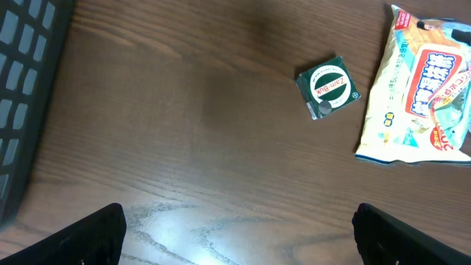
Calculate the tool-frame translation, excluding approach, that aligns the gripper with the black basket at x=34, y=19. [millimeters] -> left: 195 and up: 70
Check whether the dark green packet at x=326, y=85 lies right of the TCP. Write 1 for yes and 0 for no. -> 1
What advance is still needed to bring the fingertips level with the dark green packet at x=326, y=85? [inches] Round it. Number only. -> 9
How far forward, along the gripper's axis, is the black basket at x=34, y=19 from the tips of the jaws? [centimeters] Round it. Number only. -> 18
